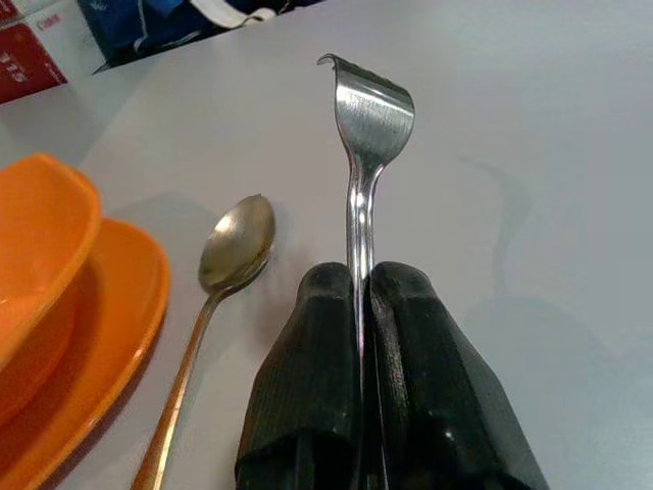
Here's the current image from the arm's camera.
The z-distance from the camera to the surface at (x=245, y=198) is 9.9 inches.
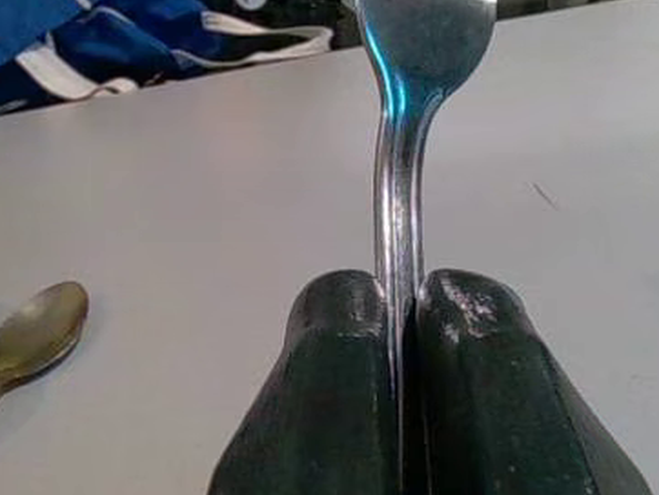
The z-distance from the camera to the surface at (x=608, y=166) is 15.4 inches.
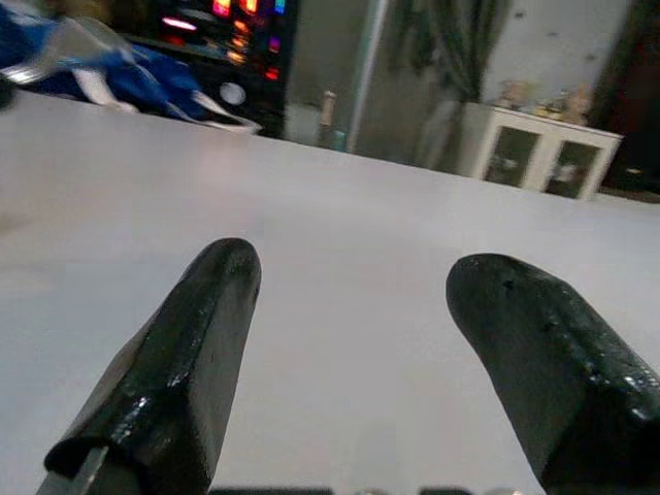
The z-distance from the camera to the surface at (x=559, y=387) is 2.6 inches.
